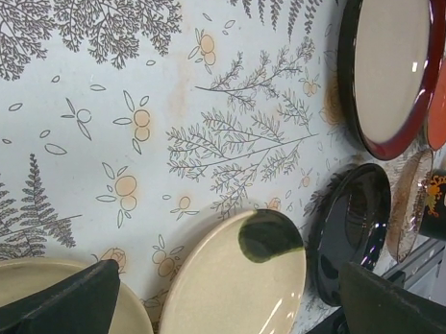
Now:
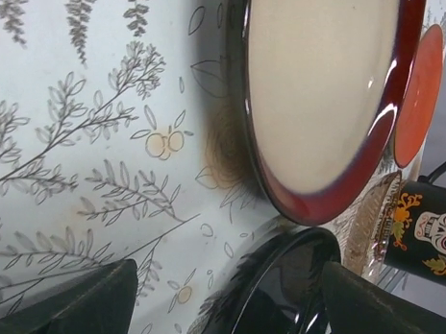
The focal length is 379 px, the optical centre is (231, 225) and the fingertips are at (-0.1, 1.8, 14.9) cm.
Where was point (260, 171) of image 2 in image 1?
[356, 115]
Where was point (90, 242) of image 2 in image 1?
[278, 127]
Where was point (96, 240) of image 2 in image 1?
[280, 127]
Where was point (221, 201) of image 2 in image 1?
[328, 131]
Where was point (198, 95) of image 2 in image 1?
[325, 67]
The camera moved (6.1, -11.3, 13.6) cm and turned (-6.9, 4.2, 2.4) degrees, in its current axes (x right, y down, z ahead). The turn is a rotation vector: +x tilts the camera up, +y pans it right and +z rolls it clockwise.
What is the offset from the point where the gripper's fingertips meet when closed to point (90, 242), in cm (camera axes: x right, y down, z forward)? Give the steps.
Same point in image 1: (278, 127)
Lens distortion: small
Corrected for the turn = (278, 127) rotated by (6.9, -4.2, -2.4) degrees = (246, 76)
Parallax in y = 76 - 242 = -166 px
Pixels from centre = 76 - 225 = -149 px
Depth = (focal length * move down - pixels from centre * move ahead) / parallax = (379 * (-11.3) - (-149) * 13.6) / (-166) = (-4282.7 - (-2026.4)) / (-166) = -2256.3 / (-166) = 13.6 cm
Right of the camera = (x - centre x) * depth / focal length = (90 - 231) * 13.6 / 379 = -5.1 cm
Down from the camera = (y - centre y) * depth / focal length = (242 - 225) * 13.6 / 379 = 0.6 cm
Offset = (right, down, depth) - fingertips = (-5.1, 0.6, 13.6) - (-0.1, 1.8, 14.9) = (-5.0, -1.2, -1.3) cm
Is that point where the fingertips would close? maybe
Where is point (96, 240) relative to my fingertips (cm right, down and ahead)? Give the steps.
Same point in image 1: (280, 127)
Lens distortion: small
Corrected for the turn = (280, 127) rotated by (6.9, -4.2, -2.4) degrees = (248, 76)
Parallax in y = 76 - 240 = -164 px
Pixels from centre = 76 - 225 = -149 px
Depth = (focal length * move down - pixels from centre * move ahead) / parallax = (379 * (-11.3) - (-149) * 13.6) / (-164) = (-4282.7 - (-2026.4)) / (-164) = -2256.3 / (-164) = 13.8 cm
Right of the camera = (x - centre x) * depth / focal length = (96 - 231) * 13.8 / 379 = -4.9 cm
Down from the camera = (y - centre y) * depth / focal length = (240 - 225) * 13.8 / 379 = 0.5 cm
Offset = (right, down, depth) - fingertips = (-4.9, 0.5, 13.8) - (-0.1, 1.8, 14.9) = (-4.8, -1.3, -1.1) cm
Is that point where the fingertips would close? maybe
